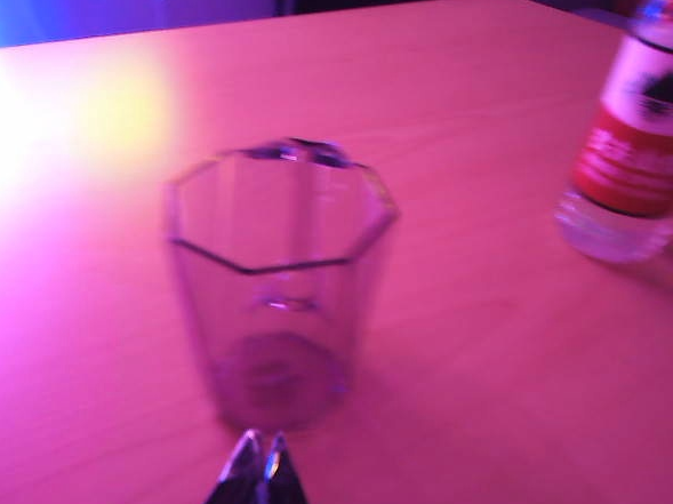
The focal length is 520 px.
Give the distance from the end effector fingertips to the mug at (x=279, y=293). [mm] Something like 67 mm.
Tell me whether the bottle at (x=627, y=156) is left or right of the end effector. Right, I think.
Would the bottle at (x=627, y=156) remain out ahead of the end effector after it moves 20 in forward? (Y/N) N
